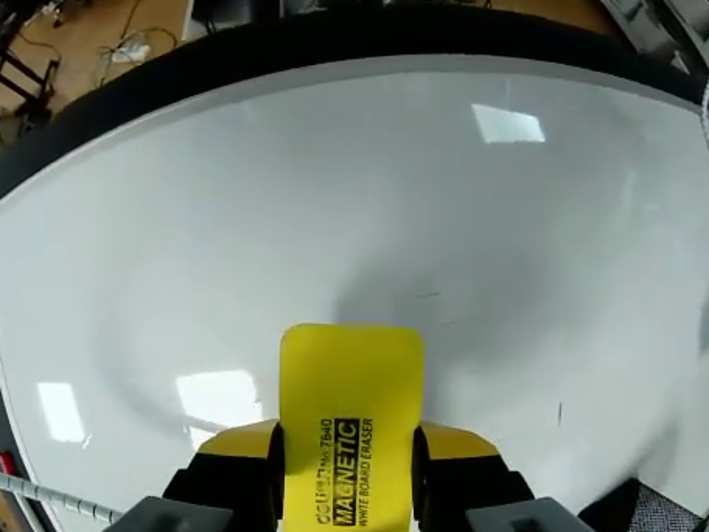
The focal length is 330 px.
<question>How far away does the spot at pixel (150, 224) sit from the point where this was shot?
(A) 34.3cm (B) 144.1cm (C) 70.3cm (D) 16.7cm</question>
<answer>(D)</answer>
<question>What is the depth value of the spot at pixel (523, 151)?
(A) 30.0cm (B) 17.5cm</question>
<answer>(B)</answer>
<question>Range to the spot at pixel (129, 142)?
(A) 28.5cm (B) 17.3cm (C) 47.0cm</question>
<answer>(B)</answer>
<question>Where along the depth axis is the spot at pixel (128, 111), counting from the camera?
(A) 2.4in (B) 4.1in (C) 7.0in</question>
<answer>(C)</answer>
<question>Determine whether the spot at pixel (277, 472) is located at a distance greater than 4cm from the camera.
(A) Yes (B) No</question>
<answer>(A)</answer>
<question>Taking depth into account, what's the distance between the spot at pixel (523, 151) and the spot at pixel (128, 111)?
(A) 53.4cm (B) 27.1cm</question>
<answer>(B)</answer>
